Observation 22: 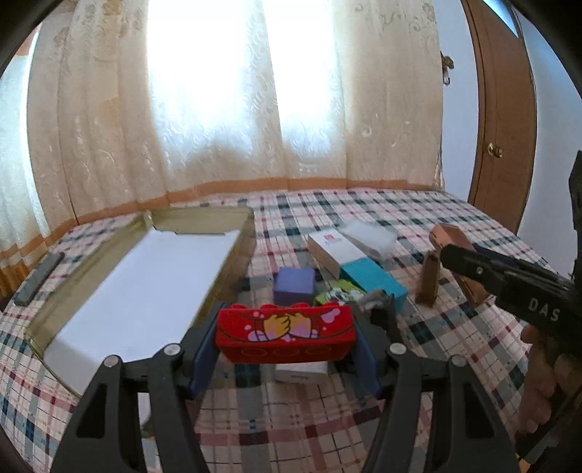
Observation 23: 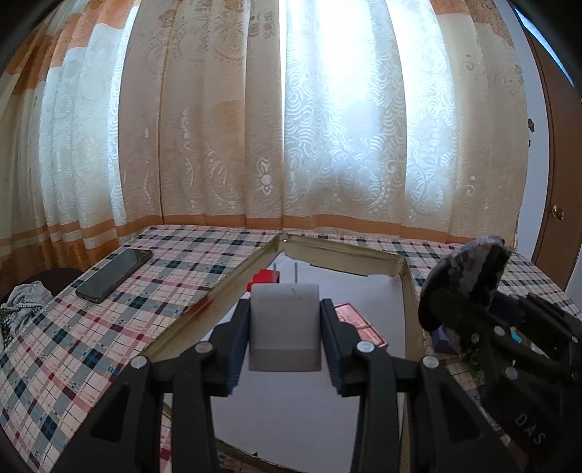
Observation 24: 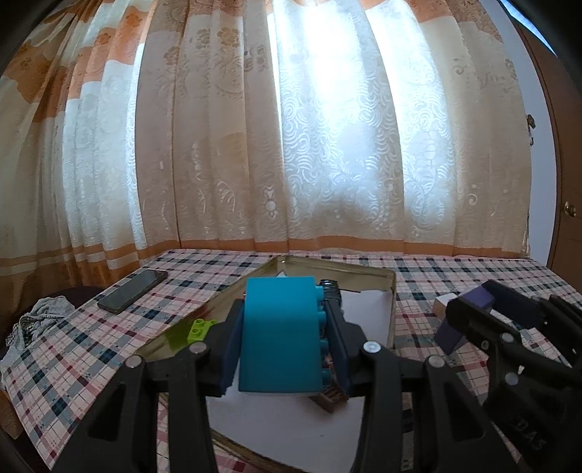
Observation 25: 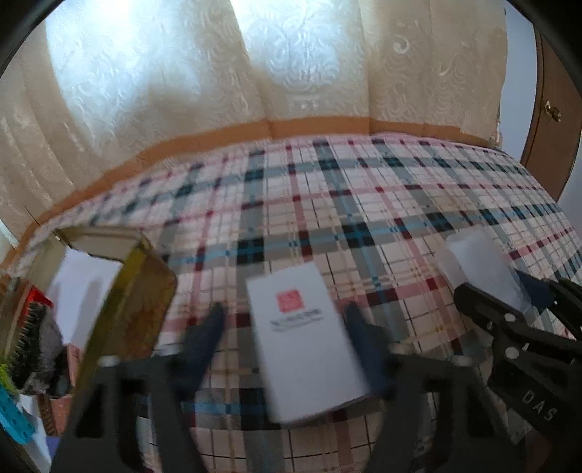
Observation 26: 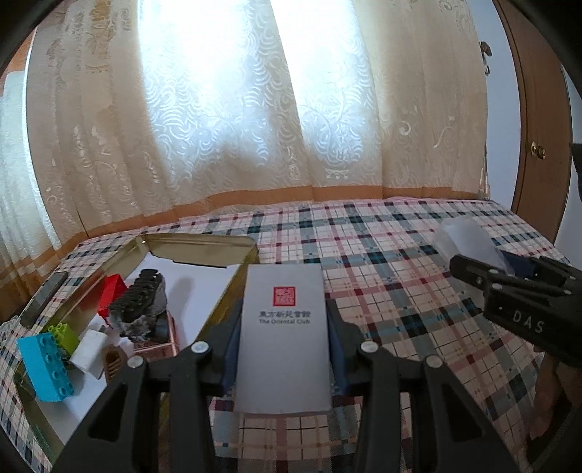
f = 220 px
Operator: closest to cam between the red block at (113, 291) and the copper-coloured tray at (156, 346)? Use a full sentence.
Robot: Looking at the red block at (113, 291) and the copper-coloured tray at (156, 346), what sits nearer the lens is the copper-coloured tray.
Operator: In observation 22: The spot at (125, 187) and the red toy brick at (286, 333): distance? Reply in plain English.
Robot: Straight-line distance, the spot at (125, 187) to the red toy brick at (286, 333): 54 centimetres.
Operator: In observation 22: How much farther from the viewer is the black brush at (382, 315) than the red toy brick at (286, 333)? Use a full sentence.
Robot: The black brush at (382, 315) is farther from the camera than the red toy brick at (286, 333) by 3 centimetres.
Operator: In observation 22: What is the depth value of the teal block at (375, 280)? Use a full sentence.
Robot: The teal block at (375, 280) lies at roughly 20 centimetres from the camera.
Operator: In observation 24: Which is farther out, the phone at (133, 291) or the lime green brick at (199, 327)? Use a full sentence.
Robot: Between the phone at (133, 291) and the lime green brick at (199, 327), the object deeper in the scene is the phone.
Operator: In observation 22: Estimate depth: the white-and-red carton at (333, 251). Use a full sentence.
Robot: In camera coordinates, the white-and-red carton at (333, 251) has a depth of 25 centimetres.
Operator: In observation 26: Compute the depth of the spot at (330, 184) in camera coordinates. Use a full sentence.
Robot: From the look of it, the spot at (330, 184) is 41 centimetres from the camera.
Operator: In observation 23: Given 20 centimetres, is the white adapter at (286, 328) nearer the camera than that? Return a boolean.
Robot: true
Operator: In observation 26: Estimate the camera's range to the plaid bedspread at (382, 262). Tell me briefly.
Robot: The depth of the plaid bedspread at (382, 262) is 25 centimetres.
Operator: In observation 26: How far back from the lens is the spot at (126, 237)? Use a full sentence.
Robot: From where the picture was taken, the spot at (126, 237) is about 40 centimetres away.
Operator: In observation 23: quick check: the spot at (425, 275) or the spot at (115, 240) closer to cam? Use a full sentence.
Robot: For the spot at (425, 275) versus the spot at (115, 240), closer to the camera is the spot at (425, 275).
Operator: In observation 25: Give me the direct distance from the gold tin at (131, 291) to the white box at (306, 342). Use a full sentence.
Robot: The gold tin at (131, 291) and the white box at (306, 342) sit about 10 centimetres from each other.
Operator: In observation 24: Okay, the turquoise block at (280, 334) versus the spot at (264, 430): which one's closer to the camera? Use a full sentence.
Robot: For the turquoise block at (280, 334) versus the spot at (264, 430), closer to the camera is the turquoise block at (280, 334).
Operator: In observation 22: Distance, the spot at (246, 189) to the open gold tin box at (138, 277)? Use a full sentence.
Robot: The real-world distance between the spot at (246, 189) and the open gold tin box at (138, 277) is approximately 32 centimetres.
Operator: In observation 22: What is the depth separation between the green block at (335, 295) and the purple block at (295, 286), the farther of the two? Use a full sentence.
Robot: The purple block at (295, 286) is farther from the camera than the green block at (335, 295) by 3 centimetres.
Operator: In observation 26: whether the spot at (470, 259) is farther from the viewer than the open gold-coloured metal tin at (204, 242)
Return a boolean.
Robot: false
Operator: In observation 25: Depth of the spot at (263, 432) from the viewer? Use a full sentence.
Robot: The range from the camera to the spot at (263, 432) is 9 centimetres.
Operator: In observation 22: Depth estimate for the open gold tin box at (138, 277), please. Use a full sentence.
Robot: The camera sees the open gold tin box at (138, 277) at a depth of 24 centimetres.
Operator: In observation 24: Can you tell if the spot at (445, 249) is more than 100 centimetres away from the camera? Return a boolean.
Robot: false
